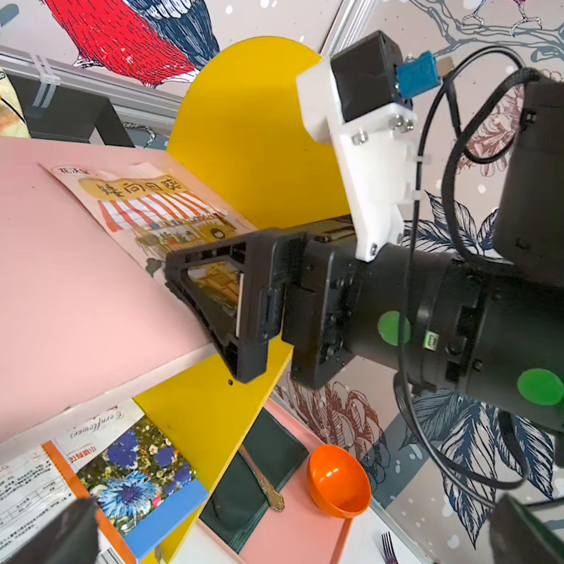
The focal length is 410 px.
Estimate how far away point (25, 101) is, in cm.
36.4
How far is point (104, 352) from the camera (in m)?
0.17
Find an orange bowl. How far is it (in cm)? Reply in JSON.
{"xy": [335, 480], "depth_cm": 67.1}
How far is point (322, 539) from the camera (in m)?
0.61
